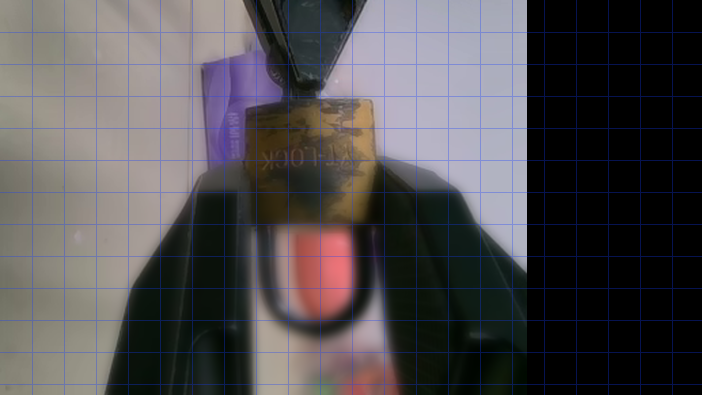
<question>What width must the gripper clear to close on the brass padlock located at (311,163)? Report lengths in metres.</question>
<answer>0.024</answer>
